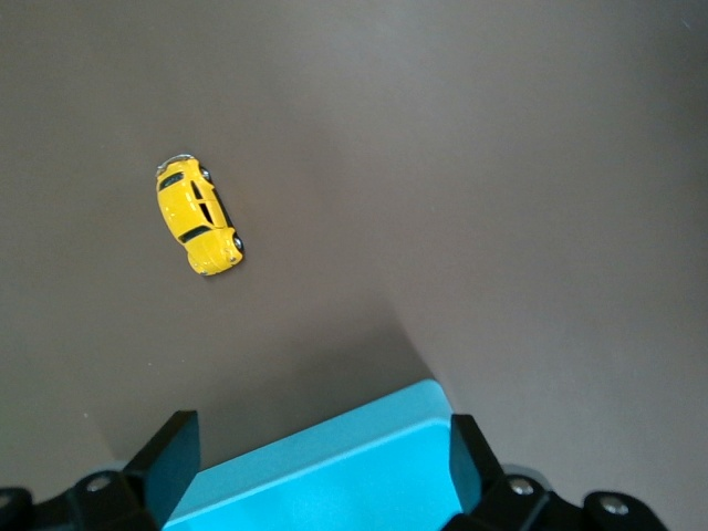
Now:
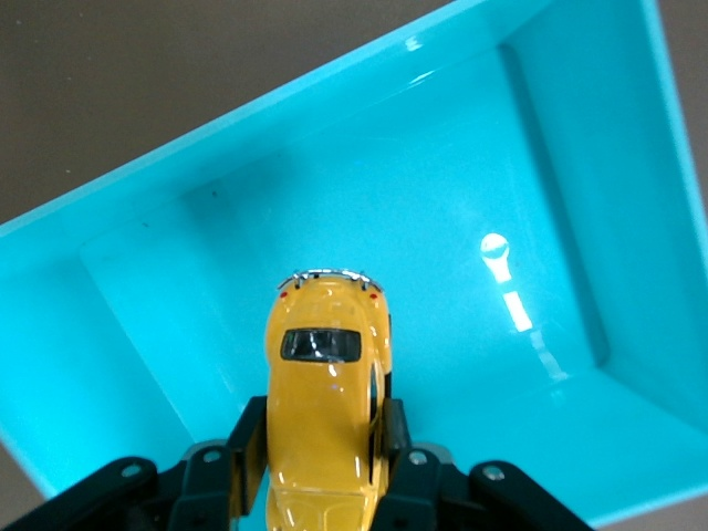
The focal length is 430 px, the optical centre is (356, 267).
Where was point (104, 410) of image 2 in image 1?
out of view
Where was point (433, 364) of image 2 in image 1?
out of view
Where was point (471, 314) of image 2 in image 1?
out of view
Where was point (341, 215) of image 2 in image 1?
[340, 476]
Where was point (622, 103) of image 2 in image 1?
hidden
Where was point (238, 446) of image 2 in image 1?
on the gripper
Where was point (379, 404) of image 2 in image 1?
on the gripper
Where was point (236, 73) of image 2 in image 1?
[274, 395]
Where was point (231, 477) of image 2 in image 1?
on the gripper
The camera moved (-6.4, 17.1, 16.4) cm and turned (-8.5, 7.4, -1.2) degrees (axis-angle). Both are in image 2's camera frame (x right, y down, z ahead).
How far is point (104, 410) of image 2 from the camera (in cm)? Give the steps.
Same point in image 1: out of view, so can't triangulate
Depth ≈ 25.1 cm
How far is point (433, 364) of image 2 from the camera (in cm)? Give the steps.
Same point in image 1: out of view, so can't triangulate
Depth ≈ 29.3 cm
